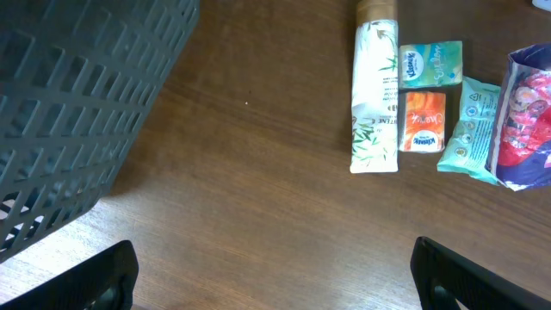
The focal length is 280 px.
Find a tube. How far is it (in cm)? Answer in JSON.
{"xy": [375, 56], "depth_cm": 32.9}
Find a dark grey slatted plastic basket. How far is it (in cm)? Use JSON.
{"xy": [90, 51], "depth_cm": 19.8}
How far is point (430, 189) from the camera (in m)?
0.38
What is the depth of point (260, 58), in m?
0.37
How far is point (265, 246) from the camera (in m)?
0.39
